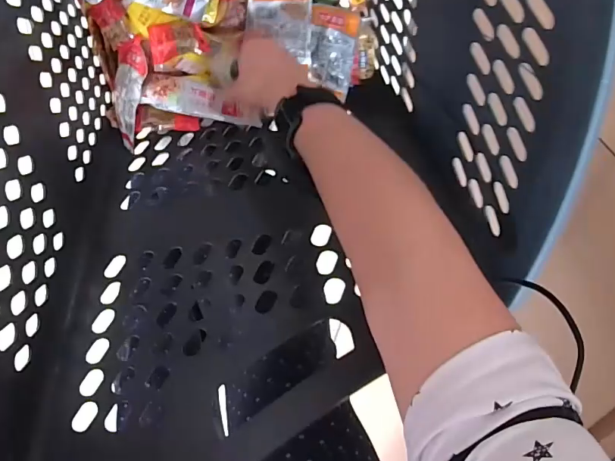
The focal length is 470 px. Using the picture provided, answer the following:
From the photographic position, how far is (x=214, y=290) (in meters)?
0.406

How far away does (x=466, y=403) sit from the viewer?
0.192 meters

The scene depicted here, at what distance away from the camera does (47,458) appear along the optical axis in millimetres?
291

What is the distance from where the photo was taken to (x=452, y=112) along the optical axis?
42.1 cm

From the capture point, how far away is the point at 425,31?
42.8cm

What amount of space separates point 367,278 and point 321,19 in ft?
1.181

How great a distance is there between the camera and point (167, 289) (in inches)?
16.02

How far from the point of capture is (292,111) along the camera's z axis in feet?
1.224

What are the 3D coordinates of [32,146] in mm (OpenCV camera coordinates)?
(-224, -68, 332)

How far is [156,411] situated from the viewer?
1.099ft

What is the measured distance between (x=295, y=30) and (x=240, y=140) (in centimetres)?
15.1

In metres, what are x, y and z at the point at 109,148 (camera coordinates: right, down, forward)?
(-0.238, -0.099, 0.521)

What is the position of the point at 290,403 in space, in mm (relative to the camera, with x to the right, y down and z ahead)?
(-7, 132, 342)

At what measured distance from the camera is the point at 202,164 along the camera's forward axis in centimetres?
52.1
